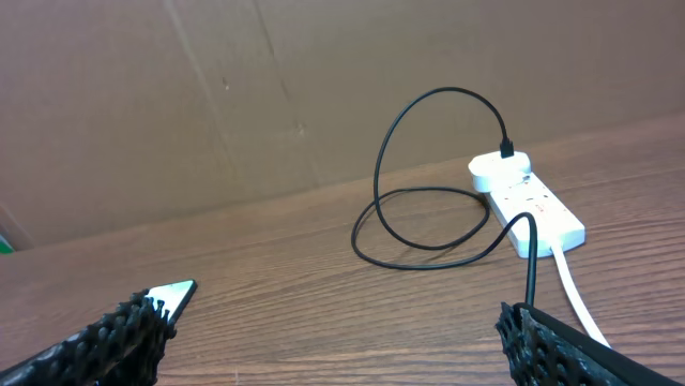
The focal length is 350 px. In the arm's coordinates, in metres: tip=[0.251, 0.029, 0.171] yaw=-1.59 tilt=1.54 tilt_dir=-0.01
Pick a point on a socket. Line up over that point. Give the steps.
Socket: at (541, 208)
Where the gripper would land: below the image
Error right in the image ≈ 0.179 m
Error up in the image ≈ 0.263 m
Image right, in the arm's axes = (cos(yaw), sin(yaw)) = (cos(-1.59), sin(-1.59)) = (-0.019, -1.000)
Image up, in the arm's axes = (-sin(yaw), cos(yaw)) = (1.000, -0.019)
Move = error right × image right + error up × image up = 0.179 × (-0.019, -1.000) + 0.263 × (1.000, -0.019) = (0.260, -0.184) m
Goal = tip + move = (0.251, 0.029) + (0.260, -0.184) = (0.511, -0.155) m
Length of the move = √(0.260² + (-0.184)²) = 0.319 m
Lined up before moving (within 0.02 m)? 0.319 ≥ 0.02, so no
